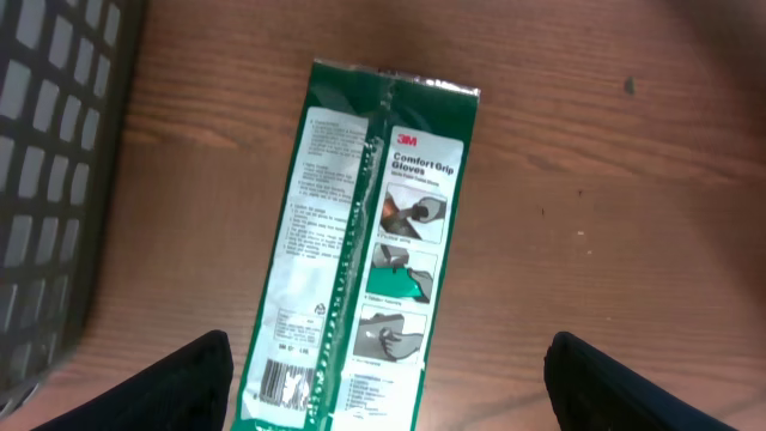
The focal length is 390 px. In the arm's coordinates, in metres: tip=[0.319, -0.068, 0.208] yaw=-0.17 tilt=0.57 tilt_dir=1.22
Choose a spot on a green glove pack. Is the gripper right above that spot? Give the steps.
Green glove pack: pixel (333, 376)
Where the gripper would land: (353, 285)
Offset right in the picture: about -0.014 m
Offset up in the picture: about -0.070 m
Picture right, in the arm's axes = (cos(yaw), sin(yaw)) = (cos(-0.17), sin(-0.17)) = (0.986, -0.169)
Picture up, in the arm's axes = (-sin(yaw), cos(yaw)) = (0.169, 0.986)
Move = offset right * picture right + offset up * picture up = -0.014 * (0.986, -0.169) + (-0.070) * (0.169, 0.986) = (-0.026, -0.067) m
Target = tip + move = (0.319, -0.068) + (-0.026, -0.067) = (0.293, -0.135) m
Length of the move = sqrt((-0.026)^2 + (-0.067)^2) = 0.072 m
Lined up (within 0.02 m)? 0.072 >= 0.02, so no
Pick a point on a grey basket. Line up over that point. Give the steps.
Grey basket: pixel (67, 37)
Where the gripper would land: (353, 285)
Offset right in the picture: about -0.167 m
Offset up in the picture: about 0.143 m
Picture right, in the arm's axes = (cos(yaw), sin(yaw)) = (cos(-0.17), sin(-0.17)) = (0.986, -0.169)
Picture up, in the arm's axes = (-sin(yaw), cos(yaw)) = (0.169, 0.986)
Move = offset right * picture right + offset up * picture up = -0.167 * (0.986, -0.169) + 0.143 * (0.169, 0.986) = (-0.140, 0.169) m
Target = tip + move = (0.319, -0.068) + (-0.140, 0.169) = (0.179, 0.101) m
Length of the move = sqrt((-0.140)^2 + 0.169^2) = 0.219 m
Already lined up (within 0.02 m)? 0.219 >= 0.02, so no
